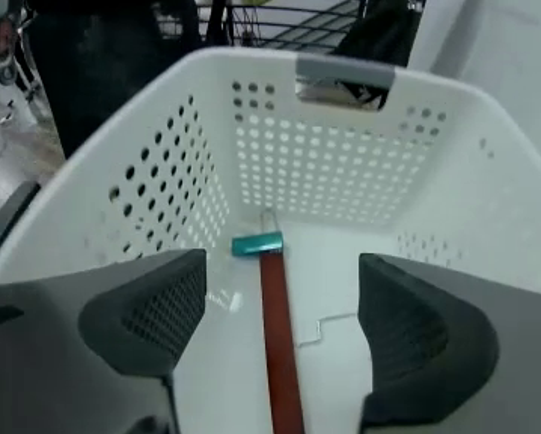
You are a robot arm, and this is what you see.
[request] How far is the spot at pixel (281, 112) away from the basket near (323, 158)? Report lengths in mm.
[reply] 66 millimeters
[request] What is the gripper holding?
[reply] Nothing; its fingers are open.
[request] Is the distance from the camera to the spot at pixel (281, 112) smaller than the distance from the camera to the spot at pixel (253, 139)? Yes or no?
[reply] yes
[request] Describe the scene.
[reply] An open gripper with dark fingers looks down into a white plastic basket with round holes in its sides. Inside lies a long reddish-brown bar with a shiny teal piece at one end, along with some thin bent wire. Dark items and black wire racks or baskets are visible behind it.
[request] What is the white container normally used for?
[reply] It is normally used for holding or carrying things such as laundry.
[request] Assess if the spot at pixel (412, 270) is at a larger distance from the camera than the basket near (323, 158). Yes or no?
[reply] no
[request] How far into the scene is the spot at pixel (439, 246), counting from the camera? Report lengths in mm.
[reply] 210 millimeters
